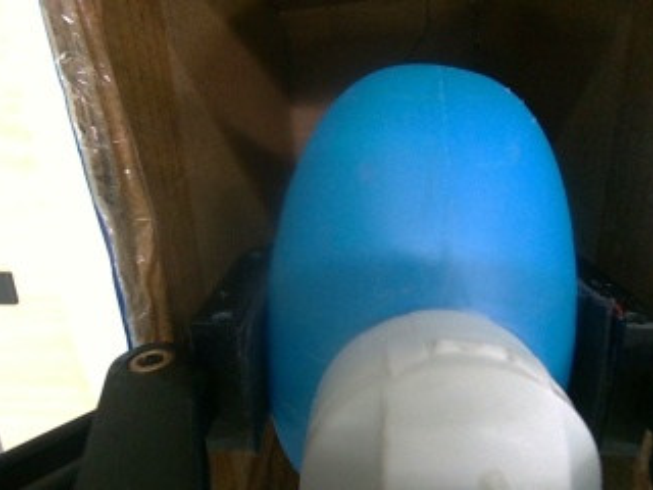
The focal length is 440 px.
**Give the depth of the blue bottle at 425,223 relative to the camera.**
6.7 centimetres

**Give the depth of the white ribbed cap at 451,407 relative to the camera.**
5.2 centimetres

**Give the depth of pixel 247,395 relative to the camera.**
7.4 centimetres

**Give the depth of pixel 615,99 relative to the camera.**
9.2 centimetres

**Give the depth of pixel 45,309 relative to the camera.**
29.0 centimetres

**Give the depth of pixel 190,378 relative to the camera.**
6.7 centimetres

